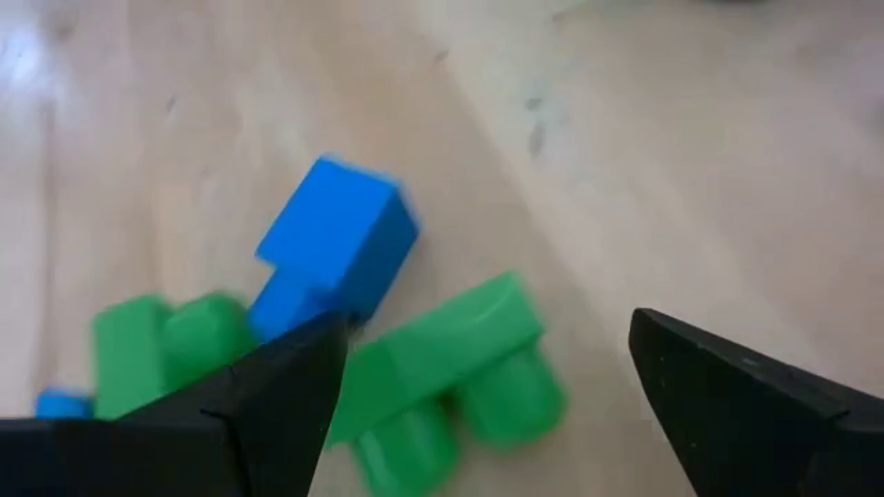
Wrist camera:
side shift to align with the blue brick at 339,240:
left: 4cm
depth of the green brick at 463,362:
10cm
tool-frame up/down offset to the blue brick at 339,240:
up: 2cm
